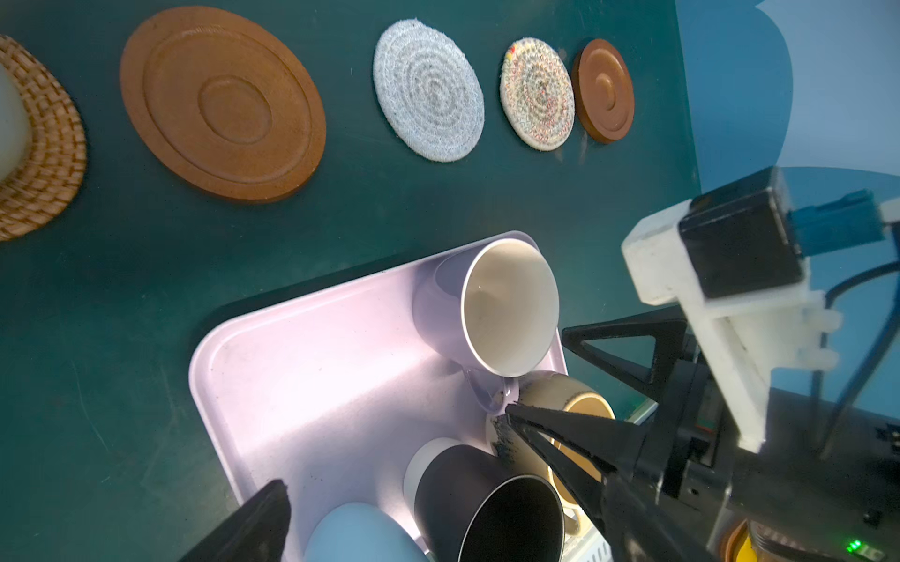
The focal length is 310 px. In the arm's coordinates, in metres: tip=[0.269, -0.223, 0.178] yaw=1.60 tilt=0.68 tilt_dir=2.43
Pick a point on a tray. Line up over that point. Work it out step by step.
Tray: pixel (323, 391)
Going straight down, the gripper lands at: (335, 381)
Offset right in the image: about -0.009 m
Offset up in the image: about -0.006 m
Image right, in the arm's axes = (cos(yaw), sin(yaw)) = (cos(1.60), sin(1.60)) = (-0.029, 1.000)
Image up, in the arm's axes = (-sin(yaw), cos(yaw)) = (-1.000, -0.029)
Move = offset right * image right + offset up * image up = -0.009 * (-0.029, 1.000) + (-0.006) * (-1.000, -0.029) = (0.006, -0.009) m
Target = tip + move = (0.269, -0.223) + (0.006, -0.009) = (0.275, -0.232) m
Distance to move = sqrt(0.006^2 + (-0.009)^2) = 0.011 m
Lined up before moving (within 0.02 m)? 0.011 < 0.02, so yes
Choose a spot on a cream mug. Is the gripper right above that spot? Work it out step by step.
Cream mug: pixel (551, 391)
Going straight down, the gripper lands at: (335, 381)
Offset right in the image: about 0.158 m
Offset up in the image: about -0.013 m
Image right, in the arm's axes = (cos(yaw), sin(yaw)) = (cos(1.60), sin(1.60)) = (-0.029, 1.000)
Image up, in the arm's axes = (-sin(yaw), cos(yaw)) = (-1.000, -0.029)
Move = offset right * image right + offset up * image up = 0.158 * (-0.029, 1.000) + (-0.013) * (-1.000, -0.029) = (0.008, 0.158) m
Target = tip + move = (0.269, -0.223) + (0.008, 0.158) = (0.277, -0.065) m
Distance to move = sqrt(0.008^2 + 0.158^2) = 0.158 m
Lined up (within 0.02 m)? 0.158 >= 0.02, so no
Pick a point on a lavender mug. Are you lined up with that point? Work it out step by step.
Lavender mug: pixel (507, 285)
Going straight down, the gripper lands at: (335, 381)
Offset right in the image: about 0.127 m
Offset up in the image: about 0.068 m
Image right, in the arm's axes = (cos(yaw), sin(yaw)) = (cos(1.60), sin(1.60)) = (-0.029, 1.000)
Image up, in the arm's axes = (-sin(yaw), cos(yaw)) = (-1.000, -0.029)
Move = offset right * image right + offset up * image up = 0.127 * (-0.029, 1.000) + 0.068 * (-1.000, -0.029) = (-0.072, 0.125) m
Target = tip + move = (0.269, -0.223) + (-0.072, 0.125) = (0.197, -0.098) m
Distance to move = sqrt((-0.072)^2 + 0.125^2) = 0.144 m
Lined up (within 0.02 m)? 0.144 >= 0.02, so no
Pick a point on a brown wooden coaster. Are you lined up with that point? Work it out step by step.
Brown wooden coaster: pixel (220, 94)
Going straight down, the gripper lands at: (335, 381)
Offset right in the image: about -0.073 m
Offset up in the image: about 0.178 m
Image right, in the arm's axes = (cos(yaw), sin(yaw)) = (cos(1.60), sin(1.60)) = (-0.029, 1.000)
Image up, in the arm's axes = (-sin(yaw), cos(yaw)) = (-1.000, -0.029)
Move = offset right * image right + offset up * image up = -0.073 * (-0.029, 1.000) + 0.178 * (-1.000, -0.029) = (-0.176, -0.078) m
Target = tip + move = (0.269, -0.223) + (-0.176, -0.078) = (0.093, -0.301) m
Distance to move = sqrt((-0.176)^2 + (-0.078)^2) = 0.193 m
Lined up (within 0.02 m)? 0.193 >= 0.02, so no
